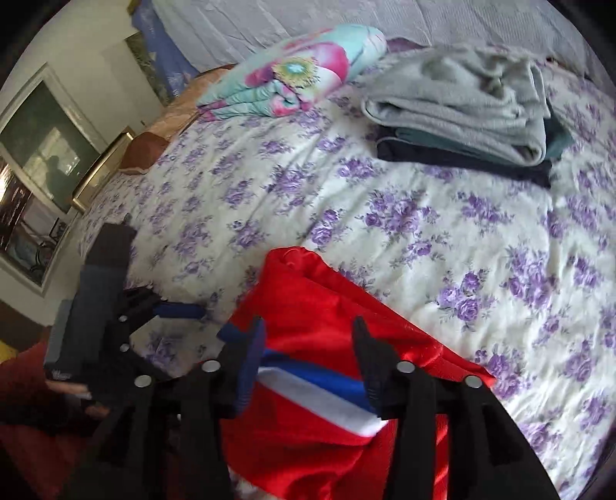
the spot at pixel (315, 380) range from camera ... 14.0 cm
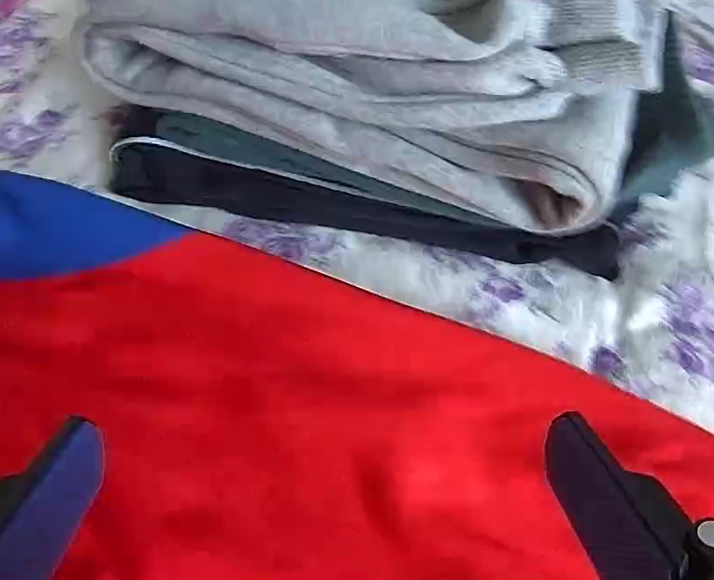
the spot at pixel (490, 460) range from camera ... 18.0 cm
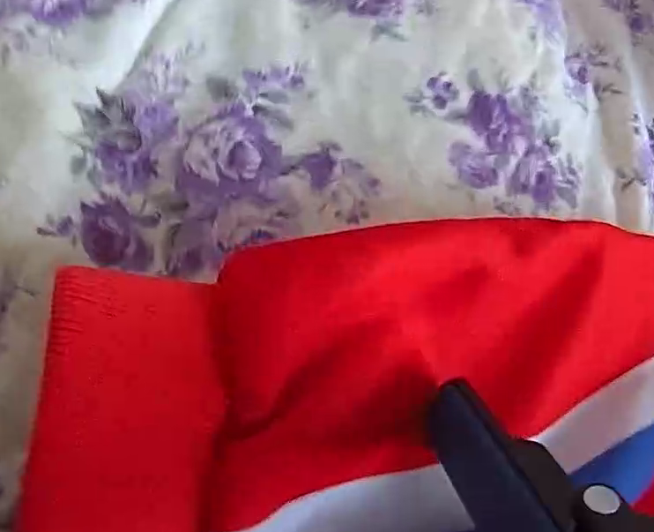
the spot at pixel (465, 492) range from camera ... 9.5 cm
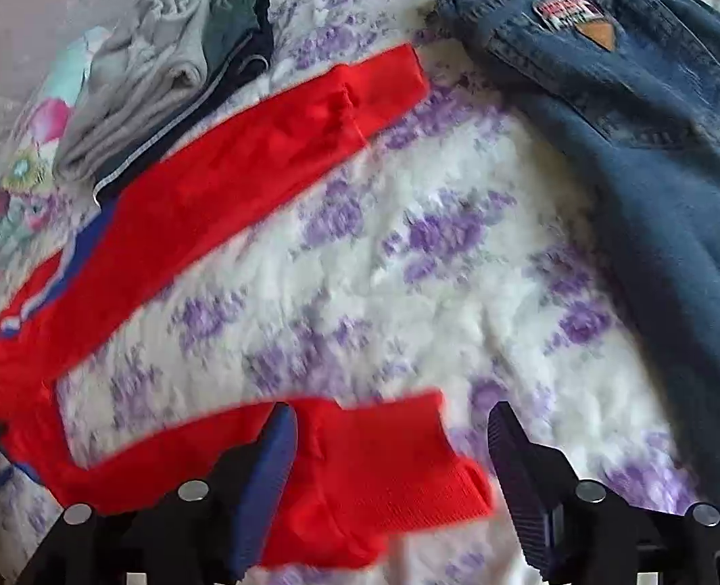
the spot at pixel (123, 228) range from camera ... 35.9 cm
